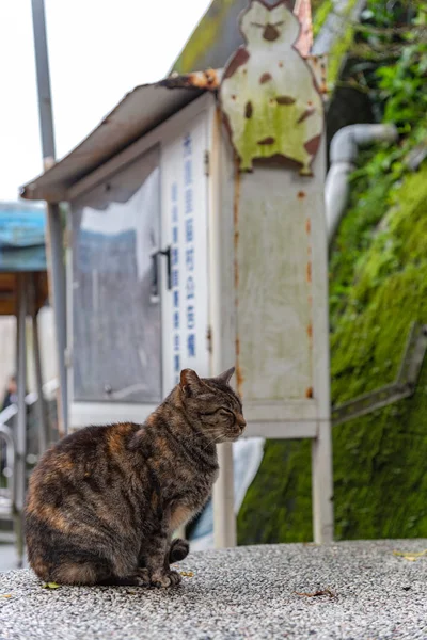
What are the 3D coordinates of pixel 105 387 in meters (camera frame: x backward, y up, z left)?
(-5.64, -0.46, 0.74)

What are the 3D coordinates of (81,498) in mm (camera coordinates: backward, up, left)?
(-3141, -681, 502)

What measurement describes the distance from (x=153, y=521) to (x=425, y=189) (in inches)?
178

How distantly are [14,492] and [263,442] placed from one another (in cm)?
221

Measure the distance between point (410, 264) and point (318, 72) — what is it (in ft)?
7.31

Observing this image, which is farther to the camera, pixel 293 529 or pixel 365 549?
pixel 293 529

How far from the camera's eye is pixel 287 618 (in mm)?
2680

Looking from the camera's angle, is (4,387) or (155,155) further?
(4,387)

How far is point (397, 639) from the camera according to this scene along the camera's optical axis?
2.39m

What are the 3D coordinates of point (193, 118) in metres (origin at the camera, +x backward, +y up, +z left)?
(-4.54, 1.11, 0.11)

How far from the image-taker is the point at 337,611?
278cm

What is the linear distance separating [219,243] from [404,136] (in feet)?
15.5

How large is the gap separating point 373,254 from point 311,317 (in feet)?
8.34

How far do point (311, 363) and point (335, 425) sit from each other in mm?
1527

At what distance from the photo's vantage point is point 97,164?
572 cm

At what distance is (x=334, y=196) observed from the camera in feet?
26.5

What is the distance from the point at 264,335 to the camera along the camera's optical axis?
445 centimetres

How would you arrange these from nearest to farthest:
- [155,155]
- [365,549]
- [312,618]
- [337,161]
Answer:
1. [312,618]
2. [365,549]
3. [155,155]
4. [337,161]

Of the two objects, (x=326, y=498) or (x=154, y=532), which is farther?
(x=326, y=498)

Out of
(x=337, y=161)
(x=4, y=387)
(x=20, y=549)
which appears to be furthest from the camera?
(x=4, y=387)

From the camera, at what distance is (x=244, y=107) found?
14.5 feet

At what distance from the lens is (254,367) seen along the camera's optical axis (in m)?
4.41

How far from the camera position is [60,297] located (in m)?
6.58
